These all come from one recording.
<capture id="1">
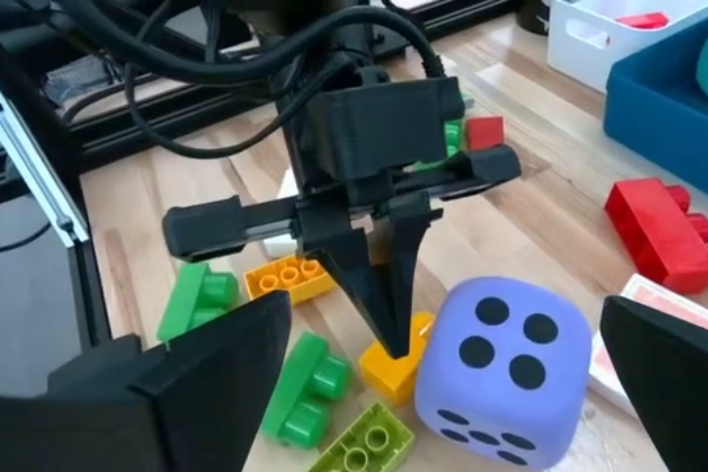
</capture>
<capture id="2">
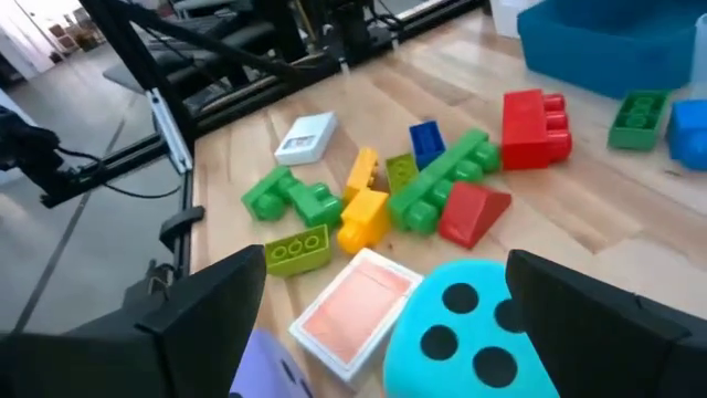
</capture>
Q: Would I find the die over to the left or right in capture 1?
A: right
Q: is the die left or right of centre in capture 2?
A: right
